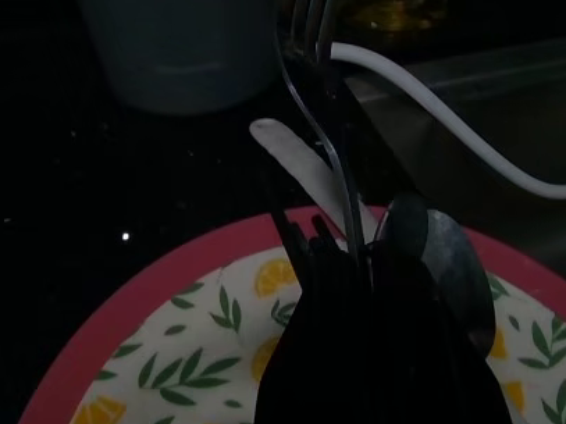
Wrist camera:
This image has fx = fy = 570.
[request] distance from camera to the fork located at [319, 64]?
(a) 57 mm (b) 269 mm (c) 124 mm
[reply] (c) 124 mm
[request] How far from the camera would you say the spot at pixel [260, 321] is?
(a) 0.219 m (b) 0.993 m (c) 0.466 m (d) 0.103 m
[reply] (a) 0.219 m
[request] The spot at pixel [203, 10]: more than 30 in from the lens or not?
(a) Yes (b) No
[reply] (b) No
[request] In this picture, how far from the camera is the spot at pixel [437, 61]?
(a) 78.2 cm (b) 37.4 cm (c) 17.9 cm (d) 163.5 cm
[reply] (b) 37.4 cm
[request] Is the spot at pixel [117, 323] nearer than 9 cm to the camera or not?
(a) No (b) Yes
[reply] (a) No
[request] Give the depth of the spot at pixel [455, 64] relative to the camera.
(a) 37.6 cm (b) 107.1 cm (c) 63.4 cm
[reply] (a) 37.6 cm
